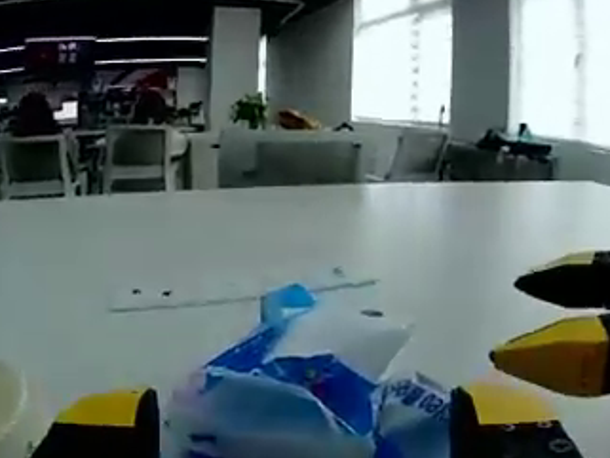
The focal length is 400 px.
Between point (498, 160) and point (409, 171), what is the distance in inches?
21.86

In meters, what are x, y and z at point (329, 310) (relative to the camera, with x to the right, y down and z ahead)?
(0.014, 0.047, 0.229)

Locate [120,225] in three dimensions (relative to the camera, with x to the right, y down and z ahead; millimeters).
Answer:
(-321, -3, 646)

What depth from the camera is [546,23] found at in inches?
75.74

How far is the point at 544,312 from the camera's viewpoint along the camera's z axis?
15.10 inches

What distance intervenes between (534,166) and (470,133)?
74.8 centimetres

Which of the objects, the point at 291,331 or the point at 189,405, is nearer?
the point at 189,405

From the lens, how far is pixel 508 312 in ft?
1.270

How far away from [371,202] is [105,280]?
624 mm

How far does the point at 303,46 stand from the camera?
16.204 ft

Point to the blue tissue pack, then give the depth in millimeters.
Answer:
[303, 428], 165 millimeters

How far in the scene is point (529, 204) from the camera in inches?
37.14

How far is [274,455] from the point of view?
0.550ft

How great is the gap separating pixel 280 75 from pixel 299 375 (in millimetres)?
5337

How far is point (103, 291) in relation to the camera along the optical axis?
15.73 inches

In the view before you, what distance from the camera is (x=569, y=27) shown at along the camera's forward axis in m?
1.778

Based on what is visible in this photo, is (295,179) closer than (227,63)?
Yes

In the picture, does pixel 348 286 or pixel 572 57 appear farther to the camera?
pixel 572 57
